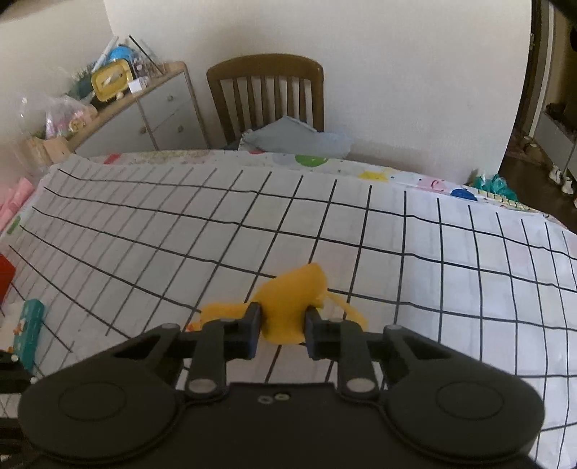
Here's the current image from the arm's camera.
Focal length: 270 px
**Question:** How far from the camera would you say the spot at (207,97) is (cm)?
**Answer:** I'd say 95.0 cm.

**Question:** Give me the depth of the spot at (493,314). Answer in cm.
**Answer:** Around 16.4 cm.

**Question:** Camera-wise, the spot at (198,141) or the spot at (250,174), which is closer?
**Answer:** The spot at (250,174), it seems.

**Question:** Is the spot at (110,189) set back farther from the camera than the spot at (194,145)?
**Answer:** no

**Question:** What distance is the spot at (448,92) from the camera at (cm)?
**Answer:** It's about 67.6 cm away.

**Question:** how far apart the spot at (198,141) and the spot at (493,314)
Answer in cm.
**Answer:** Just about 114.2 cm.

